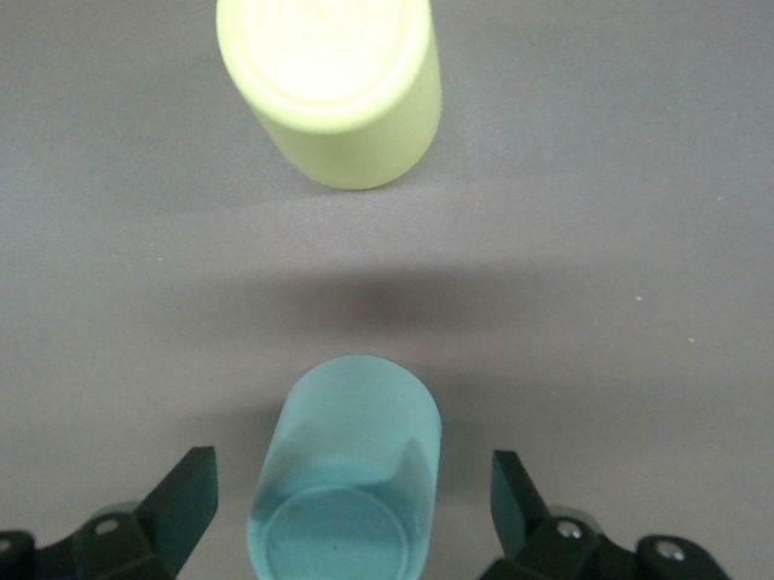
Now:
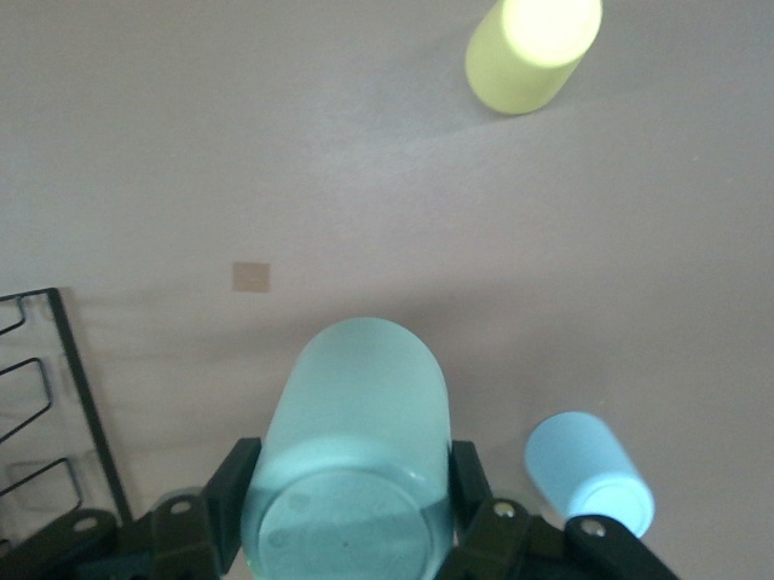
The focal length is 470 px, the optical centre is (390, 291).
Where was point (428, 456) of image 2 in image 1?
moved
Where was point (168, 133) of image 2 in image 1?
out of view
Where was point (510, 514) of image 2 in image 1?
on the gripper
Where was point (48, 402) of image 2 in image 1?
out of view
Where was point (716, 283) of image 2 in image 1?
[653, 501]
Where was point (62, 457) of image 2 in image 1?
out of view
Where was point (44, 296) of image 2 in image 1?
out of view
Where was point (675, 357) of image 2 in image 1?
out of view
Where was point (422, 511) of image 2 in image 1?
moved
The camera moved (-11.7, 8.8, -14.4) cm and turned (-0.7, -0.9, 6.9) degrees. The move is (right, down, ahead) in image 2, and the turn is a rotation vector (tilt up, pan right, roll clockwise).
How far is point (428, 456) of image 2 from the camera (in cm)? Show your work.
In image 1: it moved, so can't triangulate
Depth by eye ≈ 12.3 cm
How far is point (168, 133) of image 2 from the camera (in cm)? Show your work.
In image 1: out of view, so can't triangulate
Depth by eye ≈ 35.6 cm
